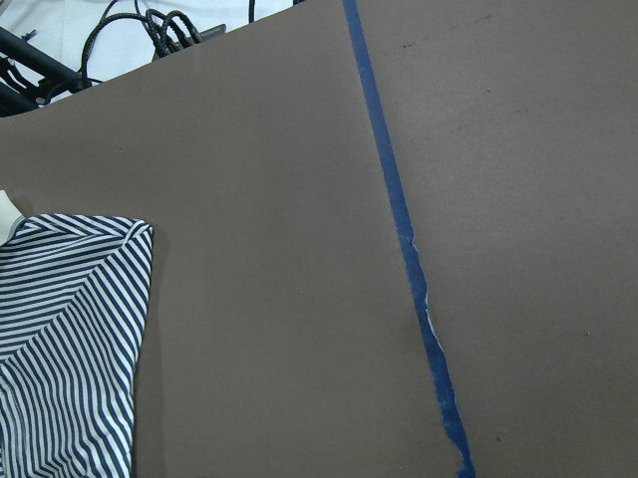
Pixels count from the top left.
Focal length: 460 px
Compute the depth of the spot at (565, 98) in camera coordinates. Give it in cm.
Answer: roughly 29.6 cm
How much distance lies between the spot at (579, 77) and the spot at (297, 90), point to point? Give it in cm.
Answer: roughly 19.6 cm
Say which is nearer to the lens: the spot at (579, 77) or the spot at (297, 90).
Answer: the spot at (579, 77)
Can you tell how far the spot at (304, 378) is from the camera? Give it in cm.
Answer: roughly 29.0 cm
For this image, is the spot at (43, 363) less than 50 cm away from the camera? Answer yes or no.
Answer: yes
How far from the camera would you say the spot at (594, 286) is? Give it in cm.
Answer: roughly 25.9 cm
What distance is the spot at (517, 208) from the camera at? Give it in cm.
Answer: roughly 28.4 cm
